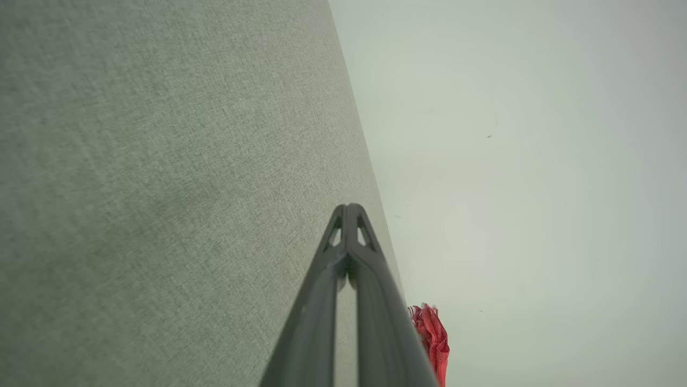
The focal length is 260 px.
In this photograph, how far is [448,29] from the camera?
43.4 cm

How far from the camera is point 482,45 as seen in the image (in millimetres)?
435

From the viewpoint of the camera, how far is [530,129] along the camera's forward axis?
46.7 centimetres
